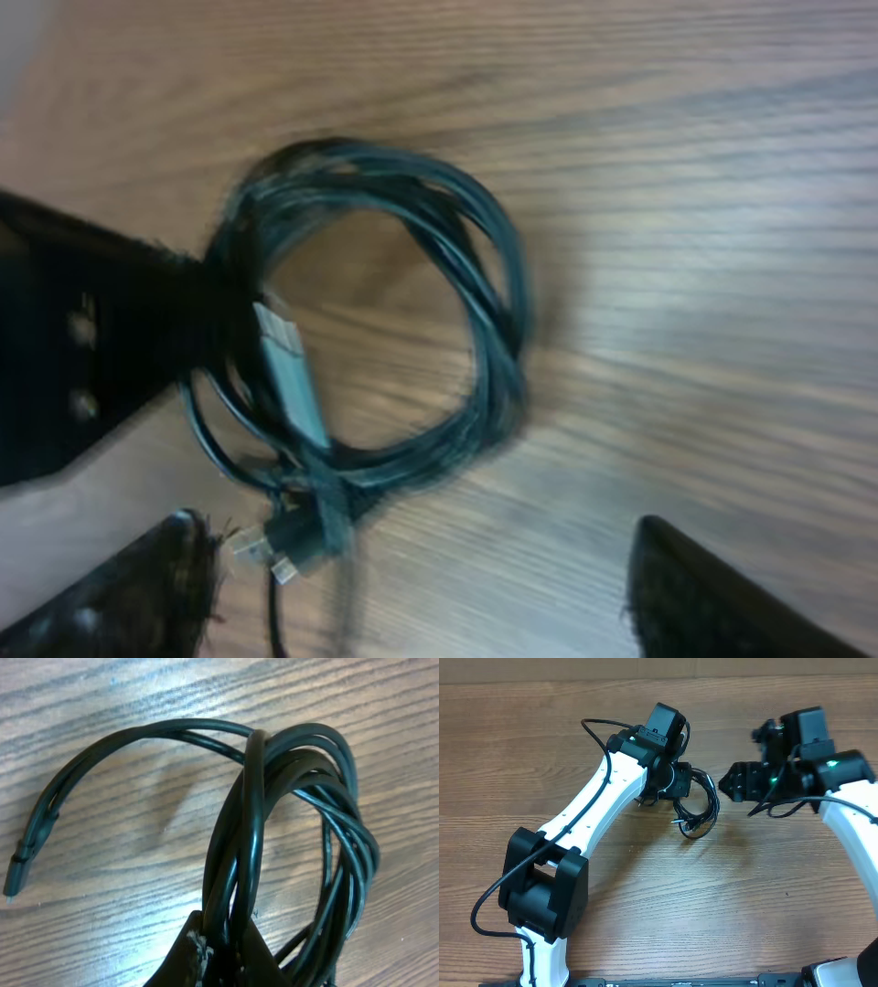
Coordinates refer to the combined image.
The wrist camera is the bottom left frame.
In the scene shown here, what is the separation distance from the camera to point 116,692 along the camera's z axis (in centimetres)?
16.3

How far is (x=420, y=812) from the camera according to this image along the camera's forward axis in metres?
0.241

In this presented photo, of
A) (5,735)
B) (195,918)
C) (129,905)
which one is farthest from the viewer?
(129,905)

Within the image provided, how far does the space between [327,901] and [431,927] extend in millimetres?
191

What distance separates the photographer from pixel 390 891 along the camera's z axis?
0.249 m

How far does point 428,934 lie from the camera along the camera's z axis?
274mm

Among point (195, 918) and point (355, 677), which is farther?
point (355, 677)

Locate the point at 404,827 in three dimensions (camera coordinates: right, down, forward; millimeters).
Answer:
(153, 4, 239)

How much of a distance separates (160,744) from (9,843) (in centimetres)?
9.9

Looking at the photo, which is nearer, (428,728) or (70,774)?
(70,774)

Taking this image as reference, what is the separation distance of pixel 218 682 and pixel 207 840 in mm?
97

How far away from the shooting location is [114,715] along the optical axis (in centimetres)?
16.5

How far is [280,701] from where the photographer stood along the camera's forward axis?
0.621ft

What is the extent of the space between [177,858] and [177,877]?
1.3 centimetres

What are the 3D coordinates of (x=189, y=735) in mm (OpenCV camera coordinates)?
(-17, -49, 169)

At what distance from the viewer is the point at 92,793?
17.0 cm

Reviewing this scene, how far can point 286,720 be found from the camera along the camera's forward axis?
19.3 centimetres
